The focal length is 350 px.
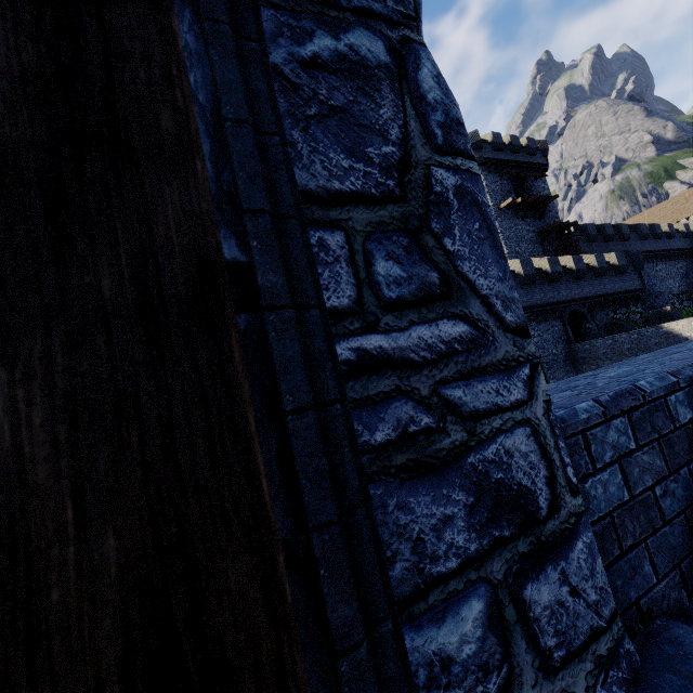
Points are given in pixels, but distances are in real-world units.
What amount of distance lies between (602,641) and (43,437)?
1829 mm

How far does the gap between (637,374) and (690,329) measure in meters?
24.5

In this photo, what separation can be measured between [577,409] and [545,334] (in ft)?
89.3

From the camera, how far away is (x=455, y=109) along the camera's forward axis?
5.33ft

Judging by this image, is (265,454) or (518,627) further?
(518,627)

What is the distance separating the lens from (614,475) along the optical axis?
1649 mm

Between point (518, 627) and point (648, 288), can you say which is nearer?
point (518, 627)

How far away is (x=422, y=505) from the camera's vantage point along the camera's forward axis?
1101 mm

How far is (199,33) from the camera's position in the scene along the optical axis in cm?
69

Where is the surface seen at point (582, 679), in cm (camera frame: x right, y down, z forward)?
(81, 115, 120)

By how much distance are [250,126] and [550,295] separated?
97.4 ft

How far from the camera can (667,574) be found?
165 centimetres

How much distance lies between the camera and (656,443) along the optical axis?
6.02ft

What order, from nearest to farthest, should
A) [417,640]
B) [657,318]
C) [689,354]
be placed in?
[417,640]
[689,354]
[657,318]

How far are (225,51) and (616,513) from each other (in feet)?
7.23

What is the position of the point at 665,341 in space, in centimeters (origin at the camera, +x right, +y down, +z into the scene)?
(1898, -29, 2062)

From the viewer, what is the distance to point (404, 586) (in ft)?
3.35

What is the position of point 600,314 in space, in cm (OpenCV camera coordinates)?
(2093, -263, 2856)

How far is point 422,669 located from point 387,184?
5.21ft

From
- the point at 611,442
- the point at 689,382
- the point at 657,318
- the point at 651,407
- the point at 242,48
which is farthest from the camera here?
the point at 657,318

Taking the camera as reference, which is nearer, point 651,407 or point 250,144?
point 250,144

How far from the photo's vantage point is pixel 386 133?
54.8 inches

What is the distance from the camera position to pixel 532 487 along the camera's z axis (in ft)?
4.24
